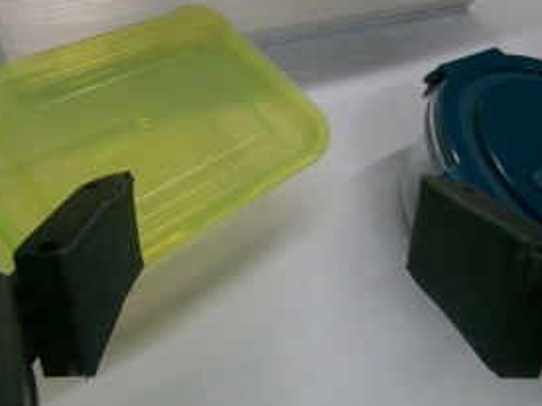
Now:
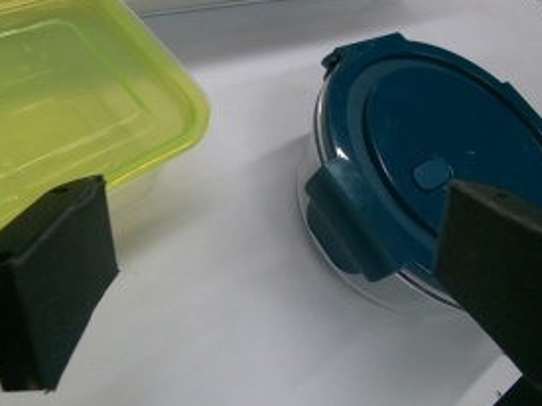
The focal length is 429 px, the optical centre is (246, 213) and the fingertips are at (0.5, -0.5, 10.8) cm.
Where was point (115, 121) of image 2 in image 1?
[246, 138]
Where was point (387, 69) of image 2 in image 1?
[491, 82]
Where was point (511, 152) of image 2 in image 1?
out of view
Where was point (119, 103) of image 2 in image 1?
[247, 123]
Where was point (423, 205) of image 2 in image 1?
out of view
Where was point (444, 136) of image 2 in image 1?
out of view
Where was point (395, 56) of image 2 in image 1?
[496, 69]
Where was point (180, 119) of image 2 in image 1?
[301, 135]
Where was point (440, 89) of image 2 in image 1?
out of view
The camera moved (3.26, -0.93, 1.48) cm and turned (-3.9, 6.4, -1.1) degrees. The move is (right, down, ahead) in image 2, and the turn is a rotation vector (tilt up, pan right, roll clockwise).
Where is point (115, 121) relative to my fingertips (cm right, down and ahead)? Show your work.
Match in image 1: (246, 138)
Lens distortion: small
With the camera's turn undone = (246, 138) rotated by (3.9, -6.4, 1.1) degrees = (199, 106)
Disparity in x = 199 − 115 = 84 px
Pixels from centre = 199 − 246 = -47 px
Depth = (focal length × move right − pixels from centre × move ahead) ÷ disparity = (429 × 3.26 − (-47) × 1.48) ÷ 84 = (1398.54 − (-69.56)) ÷ 84 = 1468.1 ÷ 84 = 17.5 cm
Right of the camera = (x − centre x) × depth ÷ focal length = (115 − 246) × 17.5 ÷ 429 = -5.3 cm
Down from the camera = (y − centre y) × depth ÷ focal length = (121 − 213) × 17.5 ÷ 429 = -3.8 cm
From the fingertips = (right, down, depth) − fingertips = (-5.3, -3.8, 17.5) − (0.5, -0.5, 10.8) = (-5.8, -3.3, 6.7) cm
Between the fingers? no
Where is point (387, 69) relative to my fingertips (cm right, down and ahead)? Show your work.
Match in image 1: (491, 82)
Lens distortion: small
With the camera's turn undone = (491, 82) rotated by (3.9, -6.4, 1.1) degrees = (438, 62)
Disparity in x = 438 − 387 = 51 px
Pixels from centre = 438 − 246 = 192 px
Depth = (focal length × move right − pixels from centre × move ahead) ÷ disparity = (429 × 3.26 − 192 × 1.48) ÷ 51 = (1398.54 − 284.16) ÷ 51 = 1114.38 ÷ 51 = 21.9 cm
Right of the camera = (x − centre x) × depth ÷ focal length = (387 − 246) × 21.9 ÷ 429 = 7.2 cm
Down from the camera = (y − centre y) × depth ÷ focal length = (69 − 213) × 21.9 ÷ 429 = -7.4 cm
From the fingertips = (right, down, depth) − fingertips = (7.2, -7.4, 21.9) − (0.5, -0.5, 10.8) = (6.7, -6.9, 11.1) cm
Between the fingers? no
